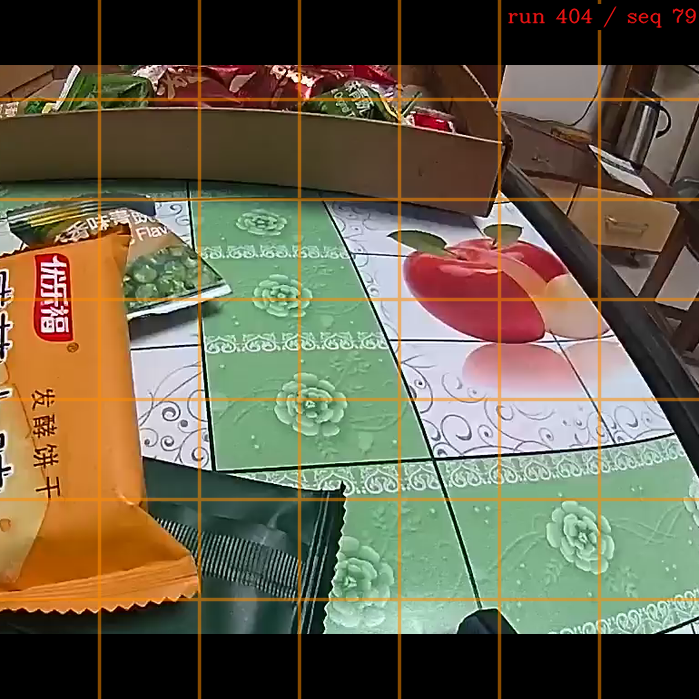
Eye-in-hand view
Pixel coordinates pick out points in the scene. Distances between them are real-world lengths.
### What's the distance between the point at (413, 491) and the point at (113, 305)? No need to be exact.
About 9 cm

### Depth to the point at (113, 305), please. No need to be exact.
About 12 cm

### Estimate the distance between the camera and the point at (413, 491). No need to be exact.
About 14 cm

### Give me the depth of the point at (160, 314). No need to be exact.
About 17 cm

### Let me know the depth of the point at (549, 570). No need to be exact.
About 13 cm

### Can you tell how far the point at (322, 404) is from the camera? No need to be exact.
About 15 cm

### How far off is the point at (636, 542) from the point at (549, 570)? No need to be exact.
About 3 cm

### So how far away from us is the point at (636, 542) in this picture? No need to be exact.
About 14 cm

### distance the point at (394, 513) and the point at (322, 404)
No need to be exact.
About 4 cm

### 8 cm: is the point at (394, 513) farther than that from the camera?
Yep

